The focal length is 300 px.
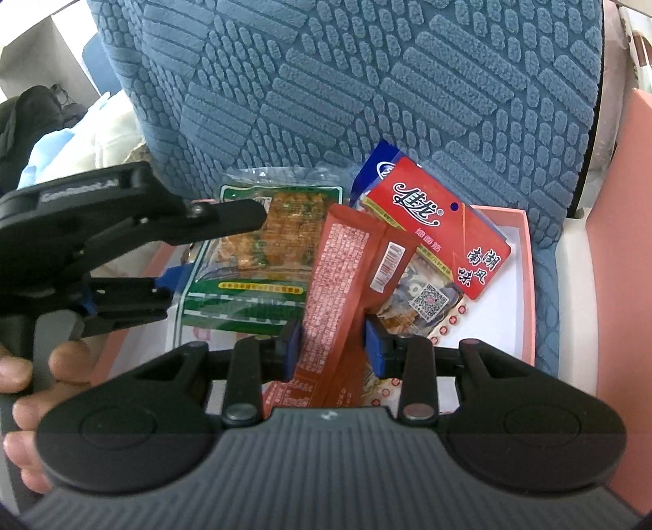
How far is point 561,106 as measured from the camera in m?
0.095

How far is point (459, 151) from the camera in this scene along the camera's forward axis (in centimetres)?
14.0

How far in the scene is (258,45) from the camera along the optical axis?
147 millimetres

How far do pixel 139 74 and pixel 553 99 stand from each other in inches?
11.91

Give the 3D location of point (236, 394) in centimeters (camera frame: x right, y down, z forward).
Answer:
(-2.3, 3.0, 6.5)

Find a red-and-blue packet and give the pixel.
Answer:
(440, 229)

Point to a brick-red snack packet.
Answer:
(347, 281)

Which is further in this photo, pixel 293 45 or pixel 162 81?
pixel 162 81

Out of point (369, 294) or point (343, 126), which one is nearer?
point (369, 294)

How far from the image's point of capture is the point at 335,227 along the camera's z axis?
12.0 centimetres

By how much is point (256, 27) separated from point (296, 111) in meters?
0.064

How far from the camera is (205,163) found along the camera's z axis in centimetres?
22.6

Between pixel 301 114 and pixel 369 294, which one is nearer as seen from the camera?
pixel 369 294

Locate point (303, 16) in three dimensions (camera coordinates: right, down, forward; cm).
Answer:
(-1.6, -14.0, 12.5)

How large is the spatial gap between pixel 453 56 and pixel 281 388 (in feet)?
0.565

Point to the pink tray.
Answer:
(526, 285)

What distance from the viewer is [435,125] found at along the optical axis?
0.451ft

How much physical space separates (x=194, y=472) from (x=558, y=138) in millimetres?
177

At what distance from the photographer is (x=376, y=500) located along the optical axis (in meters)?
0.038

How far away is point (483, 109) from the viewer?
11.9 centimetres
